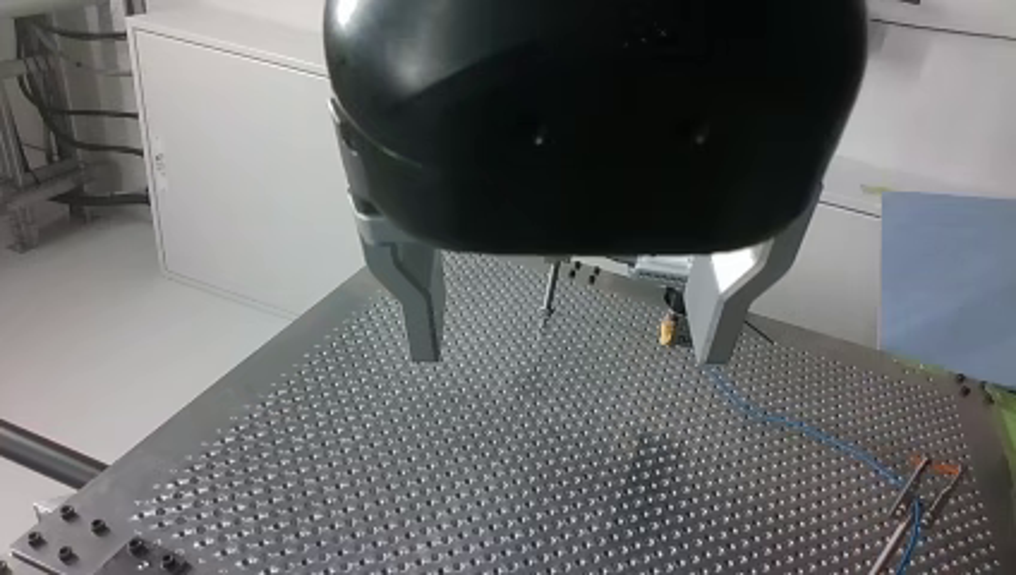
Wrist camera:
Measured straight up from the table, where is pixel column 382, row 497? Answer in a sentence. Relative to the table, the height of pixel column 382, row 497 is 0.0 cm.
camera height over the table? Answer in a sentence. The camera is 50.2 cm above the table.
